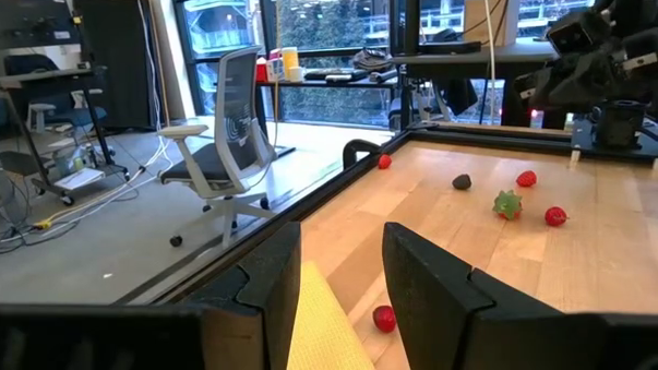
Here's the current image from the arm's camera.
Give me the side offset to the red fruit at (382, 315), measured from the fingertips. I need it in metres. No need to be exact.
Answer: right: 0.05
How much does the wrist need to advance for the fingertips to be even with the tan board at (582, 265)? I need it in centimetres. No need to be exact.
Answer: 22
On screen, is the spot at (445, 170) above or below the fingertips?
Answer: Above.
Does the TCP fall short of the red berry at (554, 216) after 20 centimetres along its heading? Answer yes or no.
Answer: Yes.
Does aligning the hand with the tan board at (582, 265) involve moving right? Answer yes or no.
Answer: Yes.
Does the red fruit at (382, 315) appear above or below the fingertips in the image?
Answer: Below.
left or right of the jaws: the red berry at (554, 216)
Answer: right
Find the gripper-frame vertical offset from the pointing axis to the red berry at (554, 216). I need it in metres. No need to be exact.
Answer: down: 0.14
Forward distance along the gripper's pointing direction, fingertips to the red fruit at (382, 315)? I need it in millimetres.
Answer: 156
